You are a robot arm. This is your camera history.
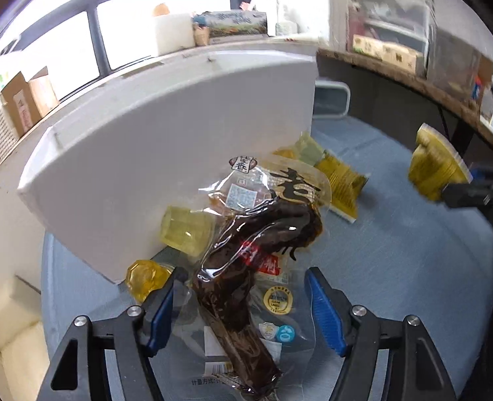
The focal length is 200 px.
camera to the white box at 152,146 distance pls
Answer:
Roughly 11.2cm.
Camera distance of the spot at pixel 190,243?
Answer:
It's roughly 10.8cm from the lens.
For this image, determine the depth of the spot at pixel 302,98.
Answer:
The spot at pixel 302,98 sits about 19.5cm away.
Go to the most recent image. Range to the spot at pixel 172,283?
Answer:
Estimated at 8.9cm.
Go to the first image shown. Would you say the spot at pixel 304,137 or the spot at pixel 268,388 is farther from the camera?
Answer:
The more distant is the spot at pixel 304,137.
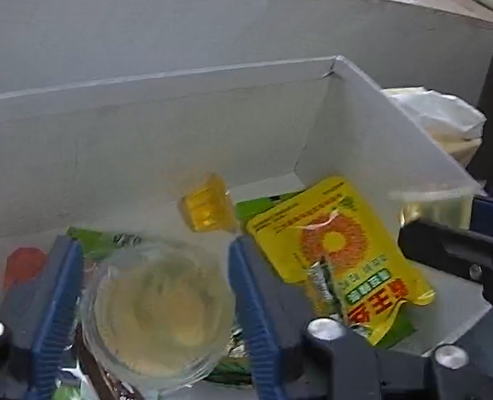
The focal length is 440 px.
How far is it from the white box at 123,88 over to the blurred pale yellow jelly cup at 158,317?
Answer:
Close to 15.3cm.
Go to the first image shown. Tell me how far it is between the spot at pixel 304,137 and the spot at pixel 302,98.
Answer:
Somewhere around 4.7cm.
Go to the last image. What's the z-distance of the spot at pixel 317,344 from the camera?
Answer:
That's 8.4cm.
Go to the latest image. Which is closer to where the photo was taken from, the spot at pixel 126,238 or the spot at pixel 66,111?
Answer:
The spot at pixel 66,111, it seems.
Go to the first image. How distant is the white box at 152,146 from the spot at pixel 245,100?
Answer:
Just about 7.9cm.
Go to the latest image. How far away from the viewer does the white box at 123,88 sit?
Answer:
Maybe 22.9cm.
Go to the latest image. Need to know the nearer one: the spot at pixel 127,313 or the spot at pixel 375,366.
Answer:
The spot at pixel 375,366, it seems.
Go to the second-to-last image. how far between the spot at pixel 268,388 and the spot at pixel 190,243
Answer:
Estimated: 9.0cm.
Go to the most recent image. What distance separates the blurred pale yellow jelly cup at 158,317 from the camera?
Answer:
11.8cm.
